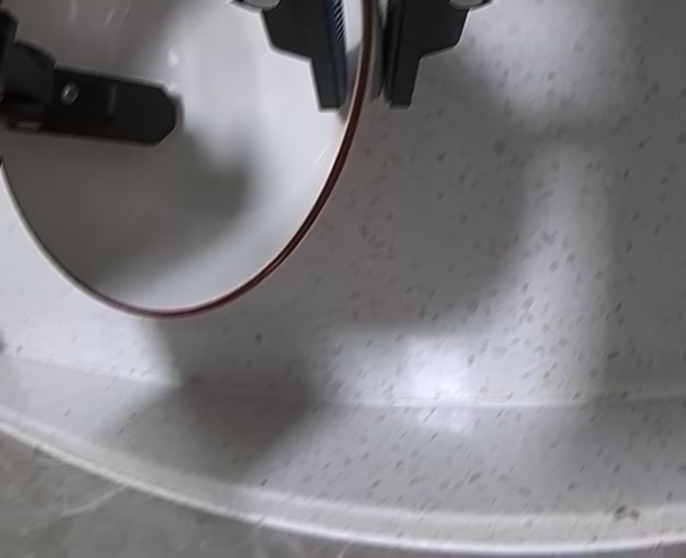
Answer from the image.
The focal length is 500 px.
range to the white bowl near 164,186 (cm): 16.7
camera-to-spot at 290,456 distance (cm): 20.5
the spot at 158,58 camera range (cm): 16.2
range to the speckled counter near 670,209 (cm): 16.0
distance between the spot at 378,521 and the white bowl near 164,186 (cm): 14.2
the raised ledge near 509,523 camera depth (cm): 14.7
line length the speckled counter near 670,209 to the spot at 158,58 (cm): 20.5
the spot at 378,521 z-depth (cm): 16.2
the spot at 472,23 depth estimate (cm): 15.6
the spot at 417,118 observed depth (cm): 17.7
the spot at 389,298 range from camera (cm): 20.9
